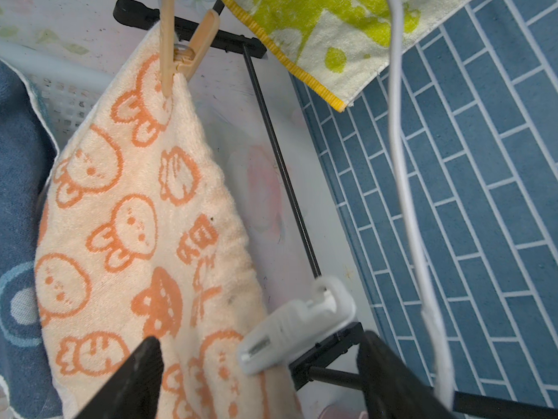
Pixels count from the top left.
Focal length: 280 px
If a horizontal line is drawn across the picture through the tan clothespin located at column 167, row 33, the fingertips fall below it.
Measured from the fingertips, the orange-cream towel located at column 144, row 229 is 155 millimeters away.
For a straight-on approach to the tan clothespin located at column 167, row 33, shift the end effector 66 millimeters left and 89 millimeters up.
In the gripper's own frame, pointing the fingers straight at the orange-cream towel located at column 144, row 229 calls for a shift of 88 millimeters left and 41 millimeters down.
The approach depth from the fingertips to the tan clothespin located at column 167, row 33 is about 169 millimeters.
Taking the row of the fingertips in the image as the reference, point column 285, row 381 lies below it.
